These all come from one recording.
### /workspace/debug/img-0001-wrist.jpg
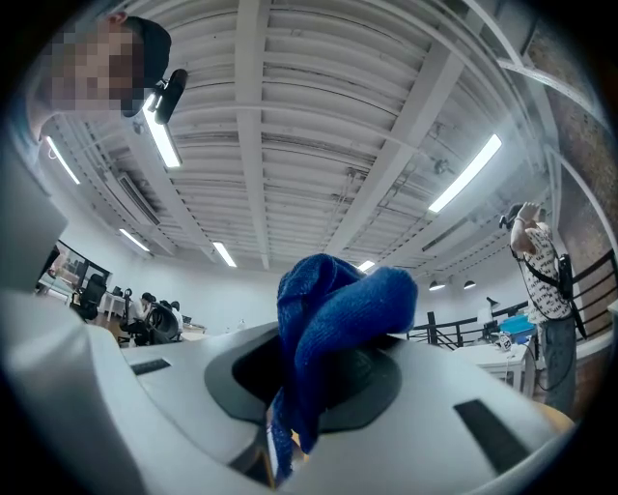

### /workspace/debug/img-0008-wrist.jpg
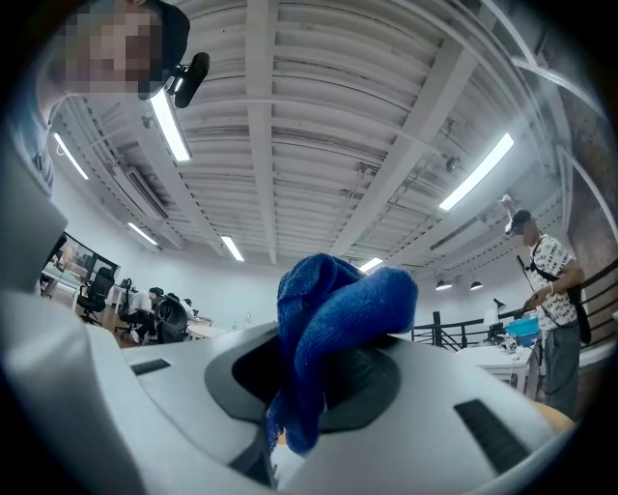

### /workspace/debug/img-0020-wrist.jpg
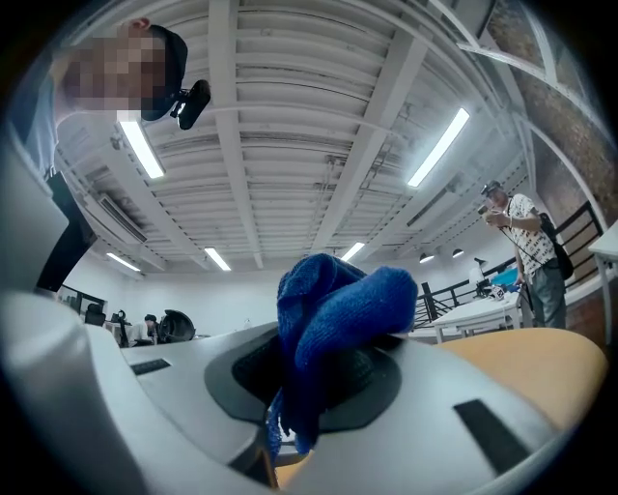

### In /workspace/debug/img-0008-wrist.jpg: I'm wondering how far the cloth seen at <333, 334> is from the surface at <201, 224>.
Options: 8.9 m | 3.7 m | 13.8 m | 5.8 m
3.7 m

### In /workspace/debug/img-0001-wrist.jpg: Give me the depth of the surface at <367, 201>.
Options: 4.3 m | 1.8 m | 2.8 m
1.8 m

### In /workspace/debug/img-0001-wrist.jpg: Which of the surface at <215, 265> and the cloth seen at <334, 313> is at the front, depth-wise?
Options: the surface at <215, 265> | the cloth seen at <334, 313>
the cloth seen at <334, 313>

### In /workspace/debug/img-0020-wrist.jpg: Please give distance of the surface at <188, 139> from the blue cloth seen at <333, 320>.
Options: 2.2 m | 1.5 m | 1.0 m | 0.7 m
2.2 m

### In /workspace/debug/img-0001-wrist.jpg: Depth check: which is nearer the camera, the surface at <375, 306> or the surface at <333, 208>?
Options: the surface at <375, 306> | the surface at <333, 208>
the surface at <375, 306>

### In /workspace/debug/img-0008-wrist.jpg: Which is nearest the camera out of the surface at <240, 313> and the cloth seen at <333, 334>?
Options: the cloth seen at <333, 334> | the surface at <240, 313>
the cloth seen at <333, 334>

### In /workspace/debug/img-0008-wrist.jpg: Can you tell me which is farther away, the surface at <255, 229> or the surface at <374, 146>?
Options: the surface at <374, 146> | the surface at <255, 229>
the surface at <255, 229>

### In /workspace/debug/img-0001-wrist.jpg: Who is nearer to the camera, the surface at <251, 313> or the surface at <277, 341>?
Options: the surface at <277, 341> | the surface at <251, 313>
the surface at <277, 341>

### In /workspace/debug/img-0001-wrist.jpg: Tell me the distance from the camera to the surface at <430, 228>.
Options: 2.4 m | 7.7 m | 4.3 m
2.4 m

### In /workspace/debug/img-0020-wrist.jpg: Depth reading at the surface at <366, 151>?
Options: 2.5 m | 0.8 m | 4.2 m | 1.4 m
1.4 m

